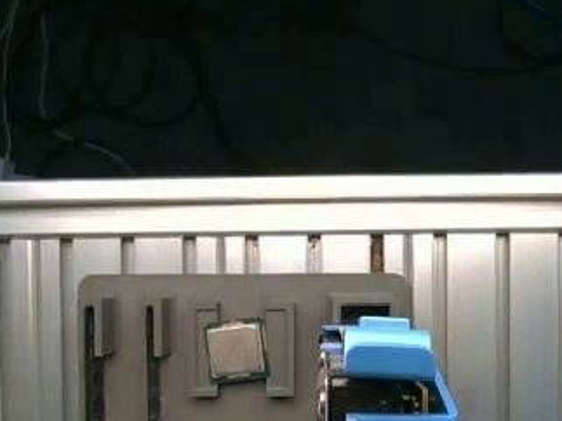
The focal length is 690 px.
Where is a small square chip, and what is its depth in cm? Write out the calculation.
Position in the image: (237, 341)
Edges: (233, 320), (240, 379)
Size in the image = √((240 - 233)² + (379 - 320)²) = 59 px
Actual size ≈ 3.6 cm
Distance = focal length · actual size / size in the image = 690 · 3.6 / 59 = 42.1 cm
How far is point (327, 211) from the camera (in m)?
0.435
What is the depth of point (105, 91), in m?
1.249
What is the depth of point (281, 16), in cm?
125.1
